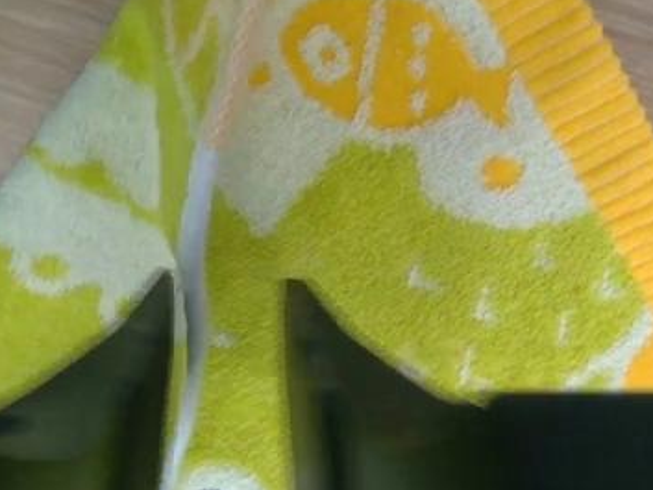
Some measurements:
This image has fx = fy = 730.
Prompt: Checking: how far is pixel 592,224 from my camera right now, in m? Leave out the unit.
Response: 0.170

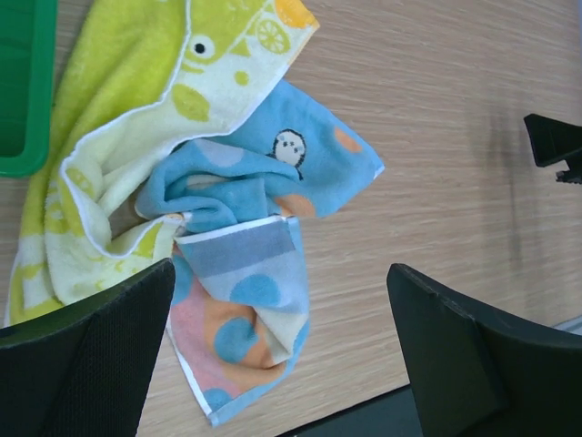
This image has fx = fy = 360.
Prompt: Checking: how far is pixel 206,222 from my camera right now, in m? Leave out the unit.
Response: 0.298

